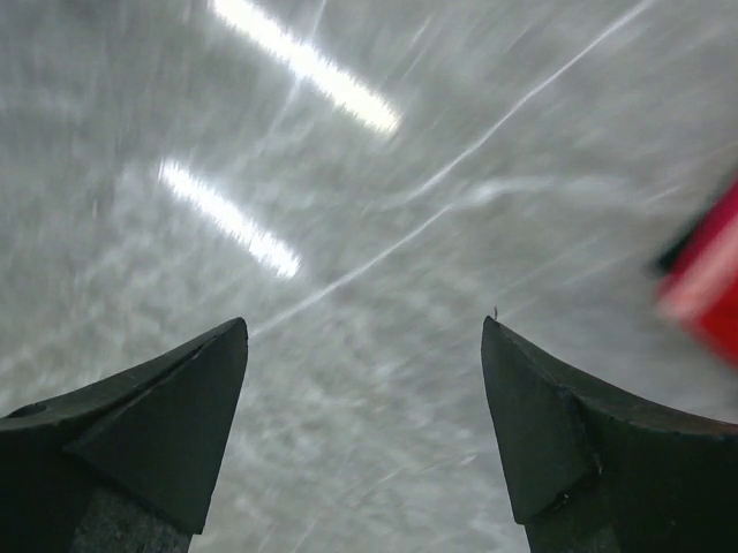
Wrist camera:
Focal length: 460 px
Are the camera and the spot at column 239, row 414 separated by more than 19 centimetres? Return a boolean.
true
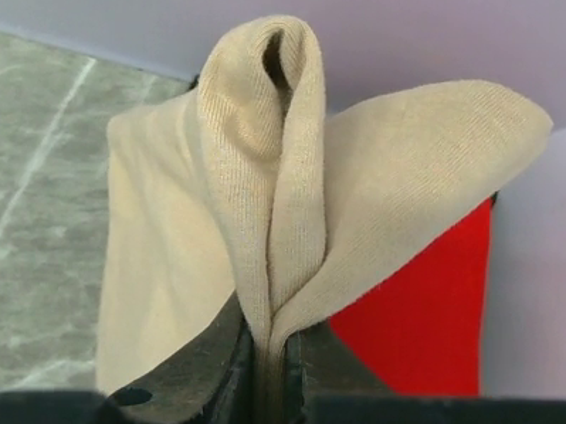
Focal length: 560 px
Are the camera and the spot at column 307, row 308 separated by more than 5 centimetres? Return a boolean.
true
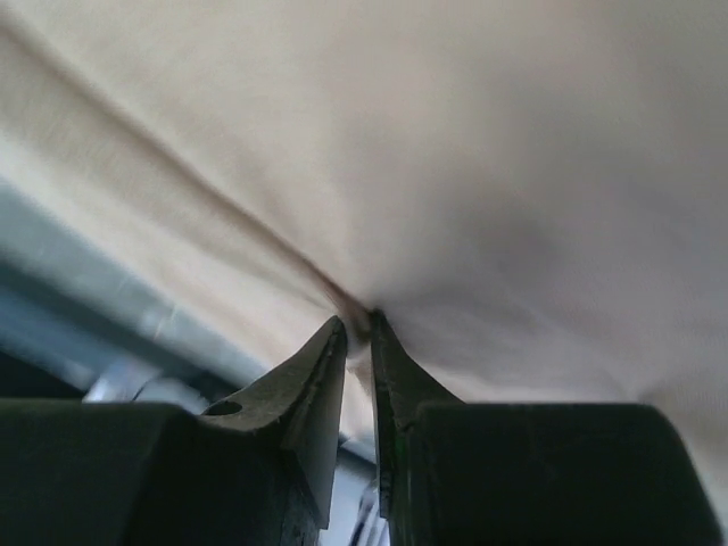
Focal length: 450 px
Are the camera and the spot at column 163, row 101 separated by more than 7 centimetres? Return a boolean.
true
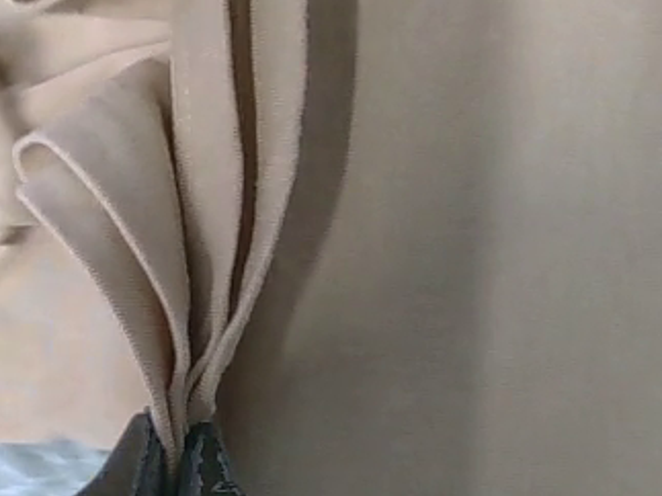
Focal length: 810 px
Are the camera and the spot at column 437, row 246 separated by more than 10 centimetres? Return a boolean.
true
